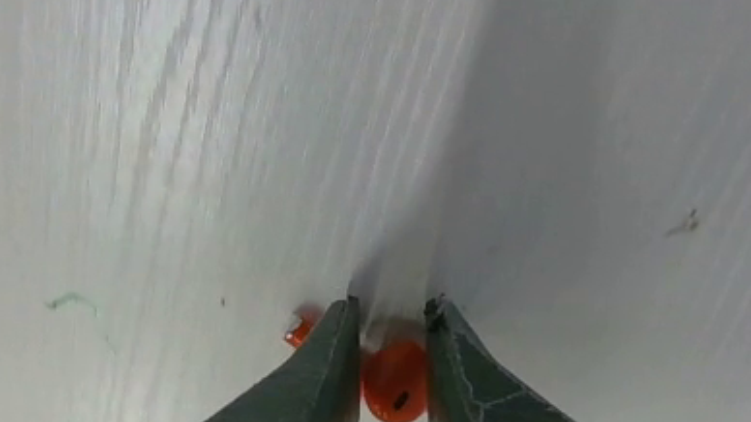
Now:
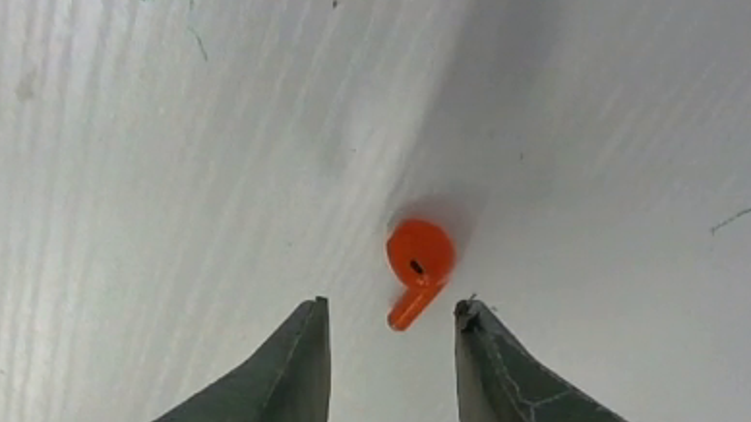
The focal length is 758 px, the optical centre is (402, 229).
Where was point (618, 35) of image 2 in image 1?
[503, 314]
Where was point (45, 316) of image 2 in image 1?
out of view
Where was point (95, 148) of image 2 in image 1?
out of view
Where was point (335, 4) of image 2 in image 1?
[222, 304]
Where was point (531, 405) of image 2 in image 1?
on the gripper
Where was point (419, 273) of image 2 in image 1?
moved
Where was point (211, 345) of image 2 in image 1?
out of view
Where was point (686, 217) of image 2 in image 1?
out of view
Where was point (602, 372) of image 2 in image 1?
out of view
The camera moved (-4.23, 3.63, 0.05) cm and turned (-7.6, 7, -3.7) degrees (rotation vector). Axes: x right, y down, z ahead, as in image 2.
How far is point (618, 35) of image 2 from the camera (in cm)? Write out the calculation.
Same point in image 1: (503, 314)
Lens distortion: small
Corrected for the turn = (503, 314) rotated by (7.6, -7, 3.7) degrees = (407, 216)
Disparity in x = 407 - 618 = -211 px
Pixels from centre = 407 - 402 = 5 px
Depth = (focal length · move right - pixels from centre · move ahead) / disparity = (758 · (-4.23) - 5 · 0.05) / (-211) = (-3206.34 - 0.25) / (-211) = -3206.59 / (-211) = 15.2 cm
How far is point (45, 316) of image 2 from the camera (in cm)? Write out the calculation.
Same point in image 1: out of view, so can't triangulate
Depth ≈ 19.5 cm
